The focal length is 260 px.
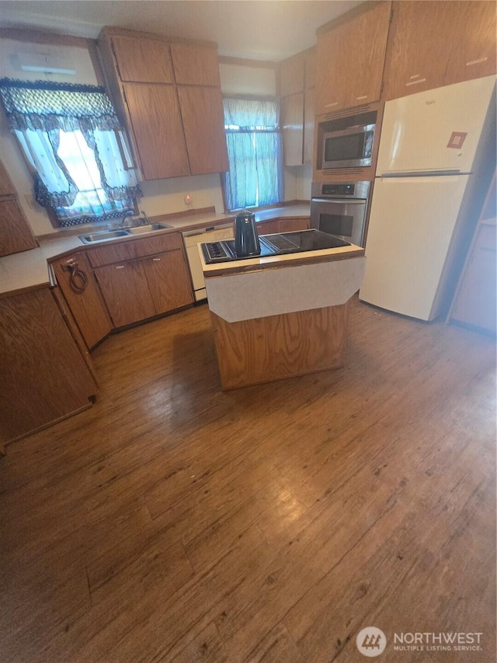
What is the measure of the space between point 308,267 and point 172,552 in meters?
1.47

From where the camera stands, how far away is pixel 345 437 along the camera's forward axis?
1.45 metres

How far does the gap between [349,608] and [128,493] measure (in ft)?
3.37

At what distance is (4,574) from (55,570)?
21cm

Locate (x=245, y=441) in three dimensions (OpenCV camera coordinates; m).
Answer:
(-0.02, 0.62, 1.49)

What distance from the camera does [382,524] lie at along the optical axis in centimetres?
110

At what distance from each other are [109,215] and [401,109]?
9.05 feet

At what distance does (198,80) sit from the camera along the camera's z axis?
101 inches

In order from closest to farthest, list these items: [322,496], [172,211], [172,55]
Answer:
[322,496], [172,55], [172,211]

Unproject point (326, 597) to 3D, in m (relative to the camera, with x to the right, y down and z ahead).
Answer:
(0.28, 0.95, 0.93)

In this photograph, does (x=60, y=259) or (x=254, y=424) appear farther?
(x=60, y=259)

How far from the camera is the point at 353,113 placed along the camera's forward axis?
7.36 feet

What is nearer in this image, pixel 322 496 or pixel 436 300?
pixel 322 496

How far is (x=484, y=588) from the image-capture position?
0.92m

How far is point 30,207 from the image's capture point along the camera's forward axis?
2.41 meters

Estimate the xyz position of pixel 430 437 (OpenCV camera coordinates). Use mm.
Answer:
(987, 577, 1418)

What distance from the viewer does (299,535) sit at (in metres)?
1.09

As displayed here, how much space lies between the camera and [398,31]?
1843 mm

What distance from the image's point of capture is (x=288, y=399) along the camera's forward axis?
1729 millimetres

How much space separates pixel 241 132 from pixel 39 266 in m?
2.79

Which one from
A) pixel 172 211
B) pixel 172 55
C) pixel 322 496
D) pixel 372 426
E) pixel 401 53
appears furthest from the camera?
pixel 172 211

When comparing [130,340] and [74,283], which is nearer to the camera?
[74,283]

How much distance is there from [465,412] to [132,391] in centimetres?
216
